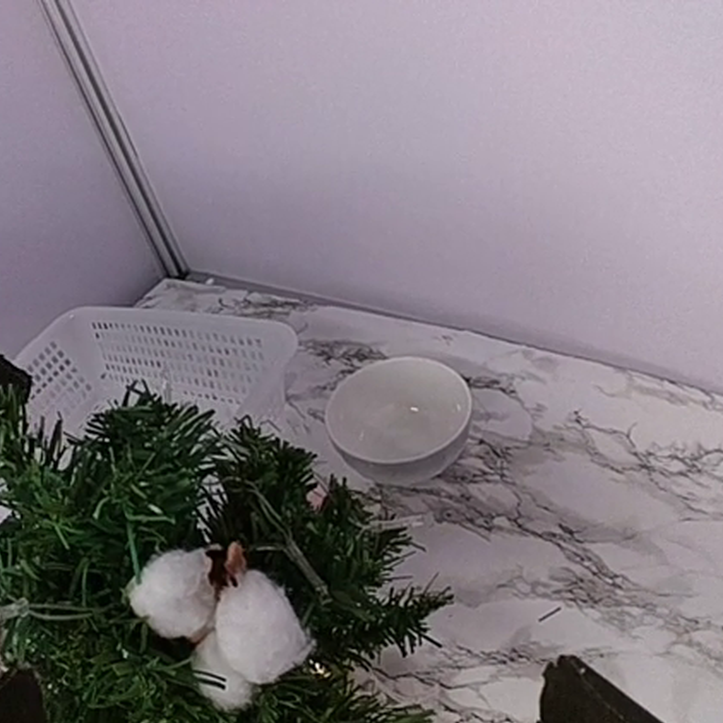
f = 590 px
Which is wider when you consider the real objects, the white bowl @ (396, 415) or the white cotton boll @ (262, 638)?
the white bowl

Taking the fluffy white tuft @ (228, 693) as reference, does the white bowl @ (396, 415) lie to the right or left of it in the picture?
right

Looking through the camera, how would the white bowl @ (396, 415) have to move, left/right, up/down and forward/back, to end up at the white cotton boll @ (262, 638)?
left by 10.1 cm, then down by 6.0 cm, then back by 34.4 cm

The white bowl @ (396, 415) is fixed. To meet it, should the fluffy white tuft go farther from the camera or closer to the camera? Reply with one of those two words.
farther

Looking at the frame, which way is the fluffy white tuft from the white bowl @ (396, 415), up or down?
down

